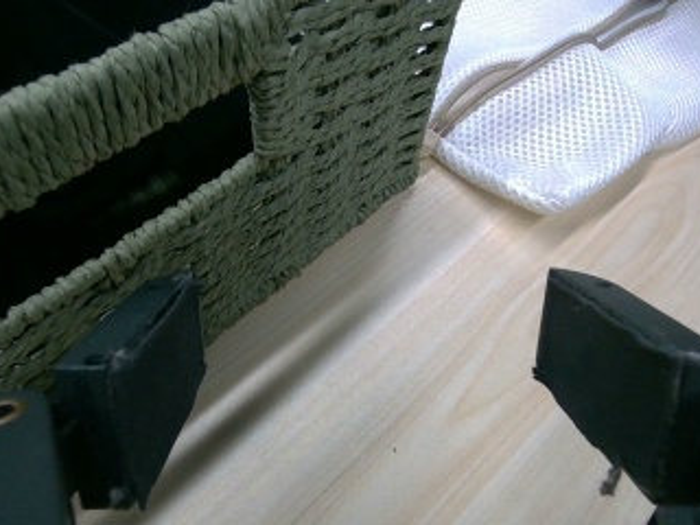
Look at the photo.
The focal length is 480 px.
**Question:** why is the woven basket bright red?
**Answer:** it's not red, it's green

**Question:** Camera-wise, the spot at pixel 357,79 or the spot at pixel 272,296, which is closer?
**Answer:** the spot at pixel 357,79

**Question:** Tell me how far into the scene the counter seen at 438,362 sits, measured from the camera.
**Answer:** 18.5 centimeters

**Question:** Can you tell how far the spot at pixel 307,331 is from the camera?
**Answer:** 18.7 centimeters

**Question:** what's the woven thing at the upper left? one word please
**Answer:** basket

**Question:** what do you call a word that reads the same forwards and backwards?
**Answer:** a palindrome

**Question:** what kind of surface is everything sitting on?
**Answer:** a light wood-grain surface

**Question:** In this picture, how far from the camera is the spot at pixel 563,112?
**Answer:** 24.3 centimeters

